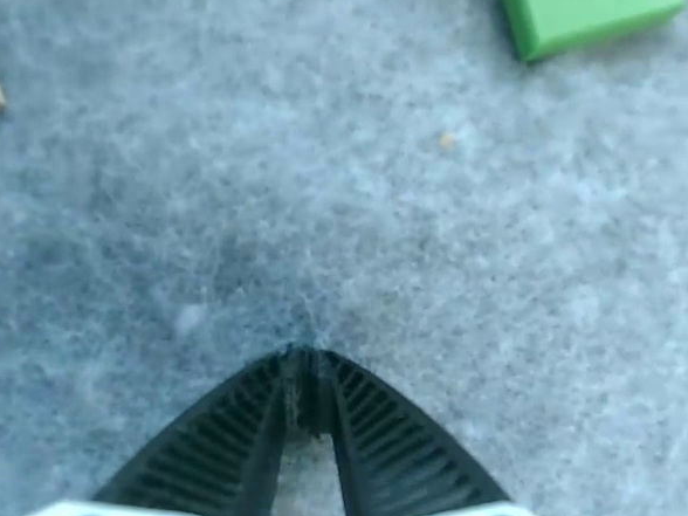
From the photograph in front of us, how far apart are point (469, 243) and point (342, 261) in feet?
0.103

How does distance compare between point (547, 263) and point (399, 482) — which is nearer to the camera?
point (399, 482)

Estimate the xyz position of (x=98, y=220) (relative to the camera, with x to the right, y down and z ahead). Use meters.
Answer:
(-0.056, -0.009, 0.122)

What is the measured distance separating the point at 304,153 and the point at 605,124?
2.93 inches

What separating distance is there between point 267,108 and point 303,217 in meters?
0.027

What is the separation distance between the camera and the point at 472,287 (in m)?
0.128

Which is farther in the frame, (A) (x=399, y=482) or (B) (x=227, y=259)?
(B) (x=227, y=259)

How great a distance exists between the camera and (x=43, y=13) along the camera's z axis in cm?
12.2

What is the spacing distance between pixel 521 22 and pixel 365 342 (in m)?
0.084

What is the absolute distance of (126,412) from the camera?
122 mm

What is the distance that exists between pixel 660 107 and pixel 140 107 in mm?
126

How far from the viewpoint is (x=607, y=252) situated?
0.426ft

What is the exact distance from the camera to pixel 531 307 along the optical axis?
12.9cm

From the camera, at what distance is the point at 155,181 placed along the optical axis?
122 mm

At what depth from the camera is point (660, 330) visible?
5.16 inches

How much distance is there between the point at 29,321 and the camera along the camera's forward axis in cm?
12.0

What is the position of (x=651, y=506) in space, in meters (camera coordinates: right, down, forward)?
(0.077, 0.062, 0.131)

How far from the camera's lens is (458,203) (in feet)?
0.418

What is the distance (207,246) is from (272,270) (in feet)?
0.052

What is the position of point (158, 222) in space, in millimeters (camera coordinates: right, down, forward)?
(-43, -8, 122)

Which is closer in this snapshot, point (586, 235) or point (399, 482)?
point (399, 482)
